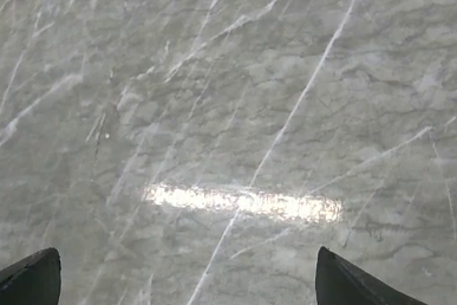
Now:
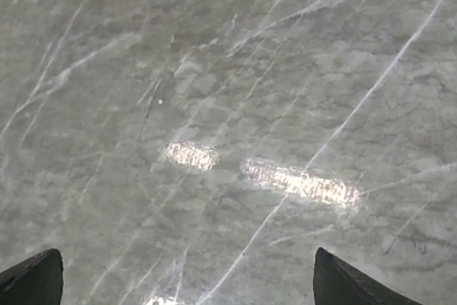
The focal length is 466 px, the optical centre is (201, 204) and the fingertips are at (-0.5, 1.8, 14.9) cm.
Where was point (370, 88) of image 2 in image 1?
[304, 89]
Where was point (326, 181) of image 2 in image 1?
[276, 186]
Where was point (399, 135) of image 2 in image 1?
[338, 129]
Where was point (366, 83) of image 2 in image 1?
[299, 85]
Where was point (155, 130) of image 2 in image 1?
[105, 164]
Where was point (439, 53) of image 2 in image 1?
[362, 46]
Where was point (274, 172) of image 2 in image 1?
[225, 185]
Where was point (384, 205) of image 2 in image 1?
[334, 199]
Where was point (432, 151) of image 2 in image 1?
[371, 140]
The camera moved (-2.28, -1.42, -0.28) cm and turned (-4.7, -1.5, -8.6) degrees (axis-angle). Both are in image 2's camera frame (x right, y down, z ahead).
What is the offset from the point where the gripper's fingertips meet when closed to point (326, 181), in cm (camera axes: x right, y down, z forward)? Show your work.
Match in image 1: (276, 186)
Lens distortion: small
Without the rotation = (276, 186) rotated by (4.7, 1.5, 8.6) degrees = (294, 160)
Disparity in x = 294 − 326 = -32 px
Pixels from centre = 294 − 201 = 93 px
Depth = (focal length × move right − pixels from centre × move ahead) ÷ disparity = (466 × (-2.28) − 93 × (-0.28)) ÷ (-32) = (-1062.48 − (-26.04)) ÷ (-32) = -1036.44 ÷ (-32) = 32.4 cm
Right of the camera = (x − centre x) × depth ÷ focal length = (326 − 201) × 32.4 ÷ 466 = 8.7 cm
Down from the camera = (y − centre y) × depth ÷ focal length = (181 − 204) × 32.4 ÷ 466 = -1.6 cm
Offset = (right, down, depth) − fingertips = (8.7, -1.6, 32.4) − (-0.5, 1.8, 14.9) = (9.2, -3.4, 17.5) cm
Would the fingertips close on that exact spot? no
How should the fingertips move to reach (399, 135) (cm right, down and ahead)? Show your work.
Match in image 1: (338, 129)
Lens distortion: small
Without the rotation = (338, 129) rotated by (4.7, 1.5, 8.6) degrees = (366, 111)
Disparity in x = 366 − 399 = -33 px
Pixels from centre = 366 − 201 = 165 px
Depth = (focal length × move right − pixels from centre × move ahead) ÷ disparity = (466 × (-2.28) − 165 × (-0.28)) ÷ (-33) = (-1062.48 − (-46.2)) ÷ (-33) = -1016.28 ÷ (-33) = 30.8 cm
Right of the camera = (x − centre x) × depth ÷ focal length = (399 − 201) × 30.8 ÷ 466 = 13.1 cm
Down from the camera = (y − centre y) × depth ÷ focal length = (135 − 204) × 30.8 ÷ 466 = -4.6 cm
Offset = (right, down, depth) − fingertips = (13.1, -4.6, 30.8) − (-0.5, 1.8, 14.9) = (13.6, -6.4, 15.9) cm
Would the fingertips close on that exact spot? no
